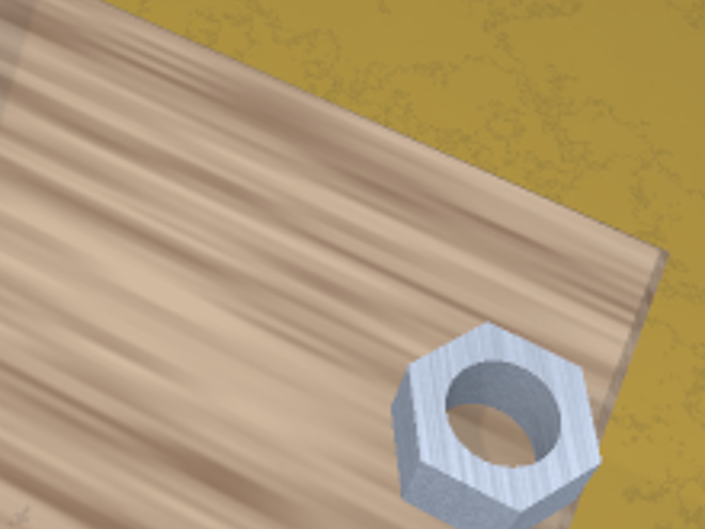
Query: Estimate the real-world distance between the point at x=485, y=511 and the nut located at x=523, y=399.
Result: 0.8in
Query: Estimate the real-world distance between the point at x=546, y=43 and the point at x=49, y=165.
Result: 42.9in
Query: Estimate the real-world distance between the point at x=72, y=248 and the point at x=366, y=456.
Result: 2.2in
Query: Quick one: how much further out is the point at x=546, y=43 than the point at x=366, y=456?
Result: 42.1in
